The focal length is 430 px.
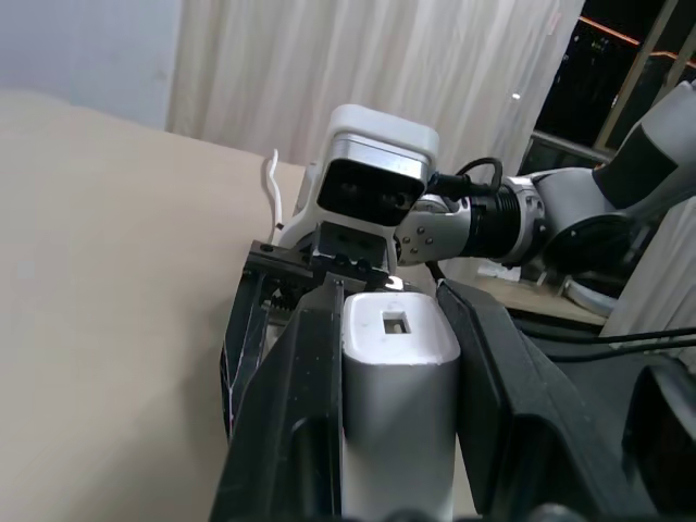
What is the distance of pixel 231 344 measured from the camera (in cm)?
16.0

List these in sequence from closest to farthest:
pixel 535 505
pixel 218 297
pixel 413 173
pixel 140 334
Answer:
pixel 535 505, pixel 413 173, pixel 140 334, pixel 218 297

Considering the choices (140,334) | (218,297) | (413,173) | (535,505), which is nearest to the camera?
(535,505)

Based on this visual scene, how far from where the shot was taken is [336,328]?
0.249 feet

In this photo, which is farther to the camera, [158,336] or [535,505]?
[158,336]

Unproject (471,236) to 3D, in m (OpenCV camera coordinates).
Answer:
(0.087, -0.019, 0.305)

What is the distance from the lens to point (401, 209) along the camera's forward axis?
0.187 m

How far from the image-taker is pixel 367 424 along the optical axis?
7.8 cm

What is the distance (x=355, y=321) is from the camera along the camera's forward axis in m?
0.086

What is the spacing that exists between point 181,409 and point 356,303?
0.116m

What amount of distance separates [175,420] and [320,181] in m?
0.112

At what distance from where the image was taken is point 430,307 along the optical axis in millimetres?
93

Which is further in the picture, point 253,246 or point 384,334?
point 253,246

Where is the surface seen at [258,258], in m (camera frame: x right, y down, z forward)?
(-0.040, -0.002, 0.188)

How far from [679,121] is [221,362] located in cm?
29.9

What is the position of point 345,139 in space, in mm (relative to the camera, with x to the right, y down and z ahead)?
(-1, -47, 164)

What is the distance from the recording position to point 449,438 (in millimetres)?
81

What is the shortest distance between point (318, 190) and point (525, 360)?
0.139 meters

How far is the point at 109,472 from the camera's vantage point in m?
0.139

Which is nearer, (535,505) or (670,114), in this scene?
(535,505)

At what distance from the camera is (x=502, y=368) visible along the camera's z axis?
0.213 feet

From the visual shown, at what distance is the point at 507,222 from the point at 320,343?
263mm

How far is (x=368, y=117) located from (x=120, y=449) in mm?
152
